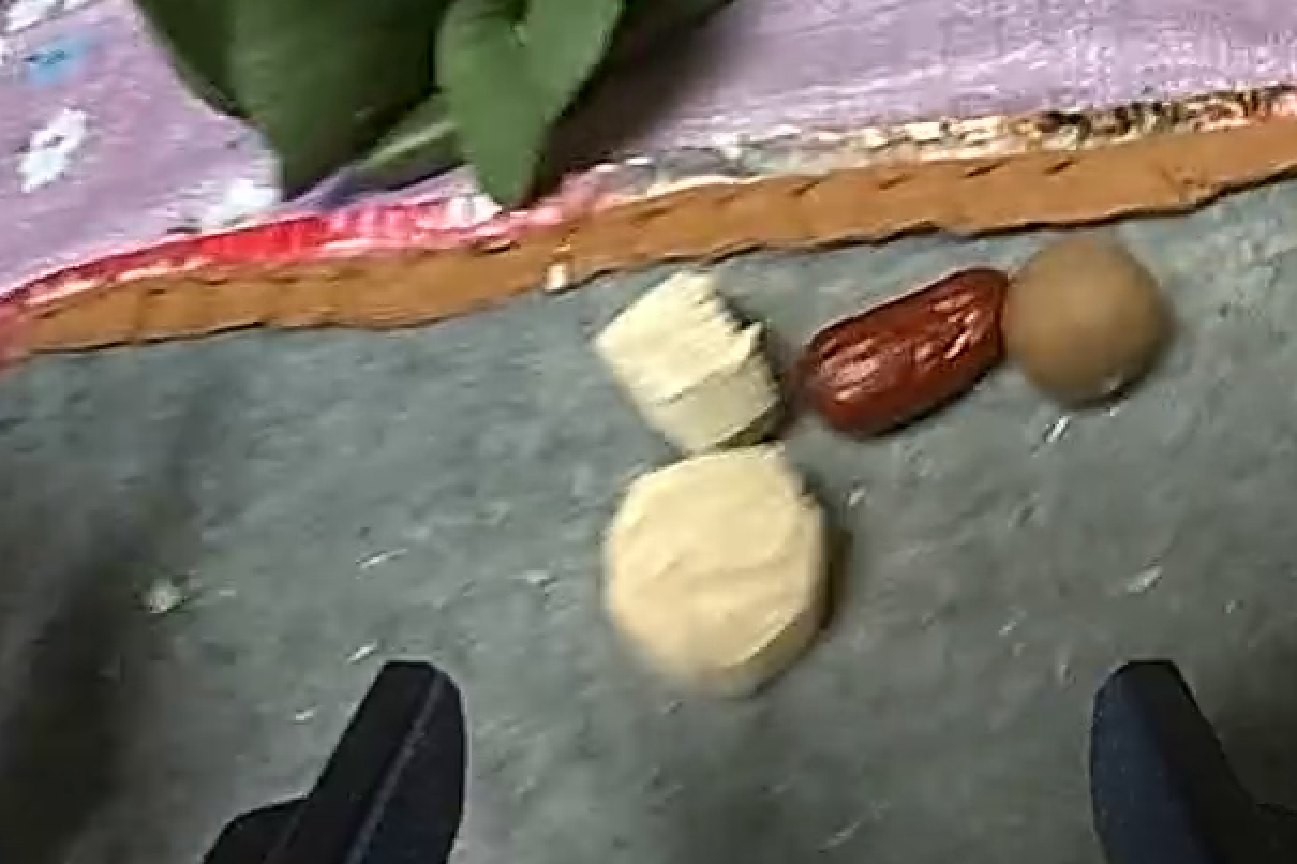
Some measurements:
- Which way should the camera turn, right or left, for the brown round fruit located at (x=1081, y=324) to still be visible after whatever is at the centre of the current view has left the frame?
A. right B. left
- A. right
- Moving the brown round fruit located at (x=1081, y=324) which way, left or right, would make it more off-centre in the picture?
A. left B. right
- B. right
